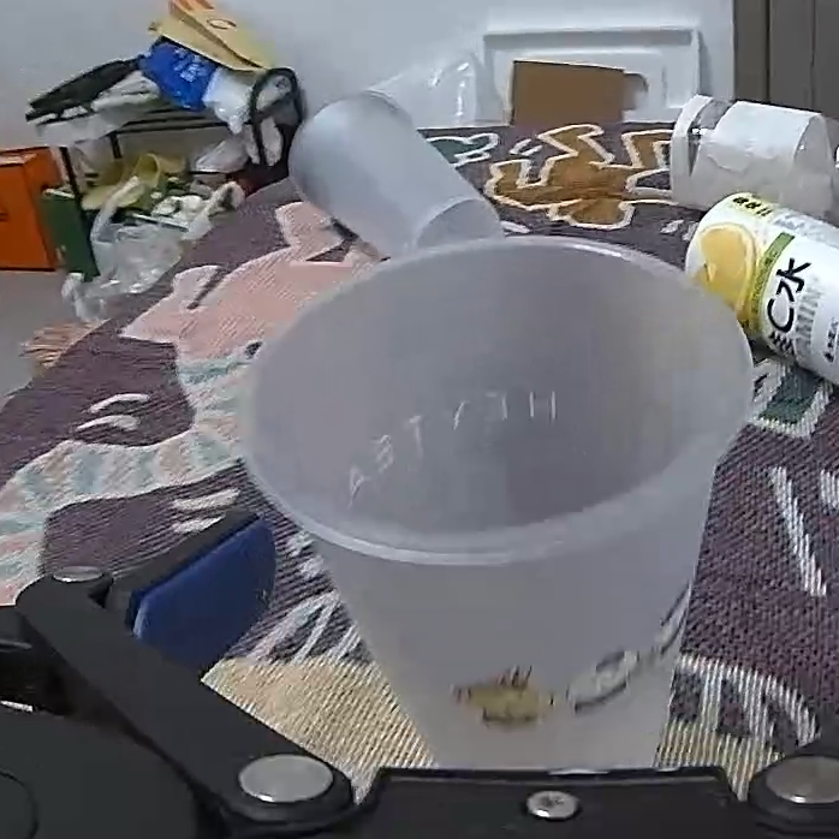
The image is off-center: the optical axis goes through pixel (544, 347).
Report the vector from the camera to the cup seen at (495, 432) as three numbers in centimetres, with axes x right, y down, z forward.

(-1.2, 2.6, 19.0)

